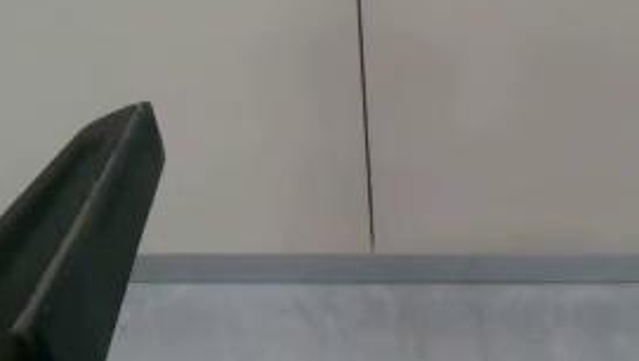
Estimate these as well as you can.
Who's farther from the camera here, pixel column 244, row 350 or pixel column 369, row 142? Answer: Pixel column 244, row 350
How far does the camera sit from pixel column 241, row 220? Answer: 0.800 metres
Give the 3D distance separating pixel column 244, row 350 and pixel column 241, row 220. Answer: 0.165 metres
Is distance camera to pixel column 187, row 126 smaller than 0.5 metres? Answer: No
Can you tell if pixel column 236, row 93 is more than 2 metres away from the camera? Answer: No
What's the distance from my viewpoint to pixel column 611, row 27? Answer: 0.611 metres
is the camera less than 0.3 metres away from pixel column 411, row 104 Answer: No
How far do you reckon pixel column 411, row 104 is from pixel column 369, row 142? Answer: 0.059 metres
